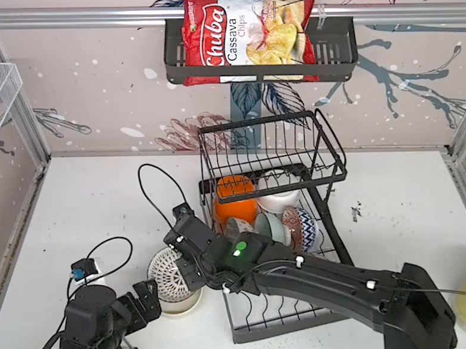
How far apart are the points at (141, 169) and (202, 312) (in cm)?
40.5
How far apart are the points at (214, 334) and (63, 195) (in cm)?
55.4
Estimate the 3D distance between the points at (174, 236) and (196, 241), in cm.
3.5
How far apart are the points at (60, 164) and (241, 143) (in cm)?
51.9
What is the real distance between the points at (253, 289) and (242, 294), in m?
0.021
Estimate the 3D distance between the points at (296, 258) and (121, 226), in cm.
61.9
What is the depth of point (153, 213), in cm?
62.5
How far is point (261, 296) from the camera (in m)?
0.598
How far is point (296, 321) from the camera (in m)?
0.886
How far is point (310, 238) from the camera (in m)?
0.940
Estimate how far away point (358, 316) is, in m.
0.521
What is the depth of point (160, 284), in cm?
88.3
